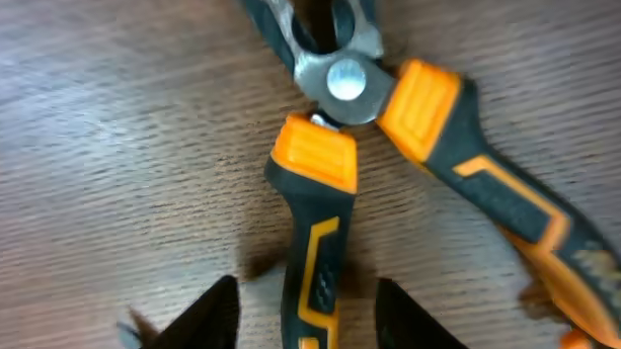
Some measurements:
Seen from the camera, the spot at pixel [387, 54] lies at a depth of 8.2 cm.
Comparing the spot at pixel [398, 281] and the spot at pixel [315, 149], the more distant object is the spot at pixel [398, 281].
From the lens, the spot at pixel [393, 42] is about 8.1 cm away.
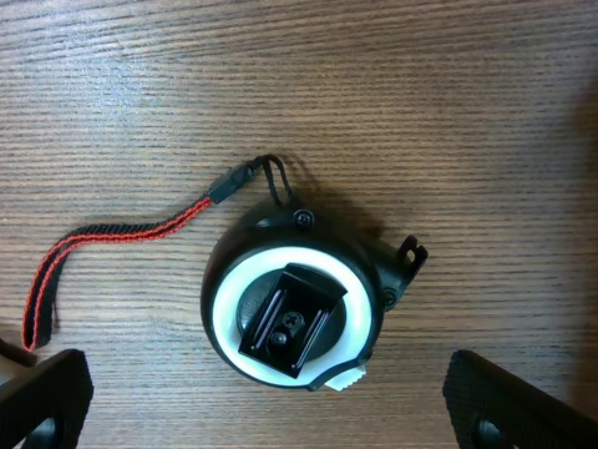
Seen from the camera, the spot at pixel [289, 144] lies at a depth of 13.4 cm.
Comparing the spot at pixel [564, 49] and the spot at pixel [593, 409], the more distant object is the spot at pixel [593, 409].
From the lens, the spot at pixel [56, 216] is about 14.1 cm away.
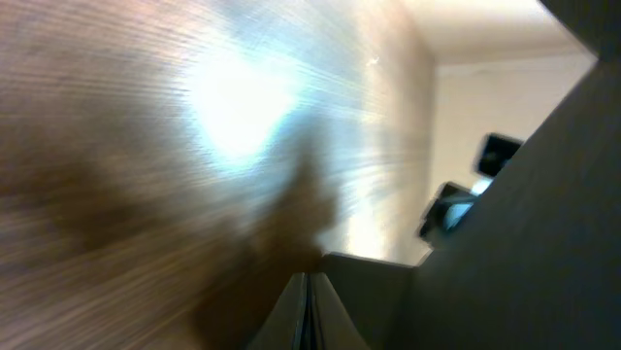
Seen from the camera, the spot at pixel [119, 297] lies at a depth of 12.6 cm.
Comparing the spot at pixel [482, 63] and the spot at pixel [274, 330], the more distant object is the spot at pixel [482, 63].
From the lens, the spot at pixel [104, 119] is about 11.6 cm away.
